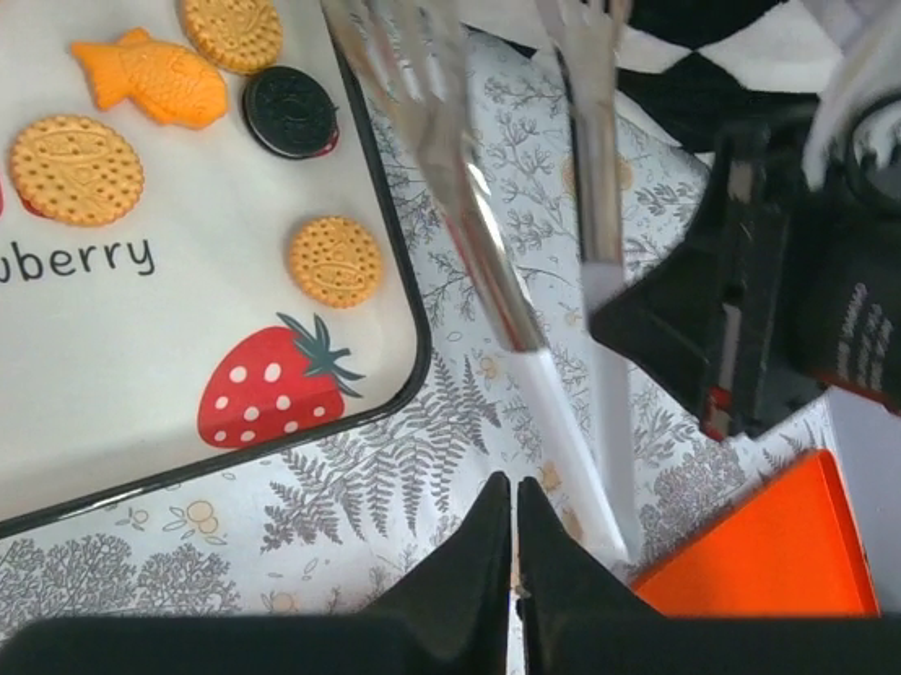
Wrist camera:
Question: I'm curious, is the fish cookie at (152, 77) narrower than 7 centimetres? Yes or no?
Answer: yes

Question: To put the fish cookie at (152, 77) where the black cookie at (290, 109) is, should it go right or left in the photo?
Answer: right

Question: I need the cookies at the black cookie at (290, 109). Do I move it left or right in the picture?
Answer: right

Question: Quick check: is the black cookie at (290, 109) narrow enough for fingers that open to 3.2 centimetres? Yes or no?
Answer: no

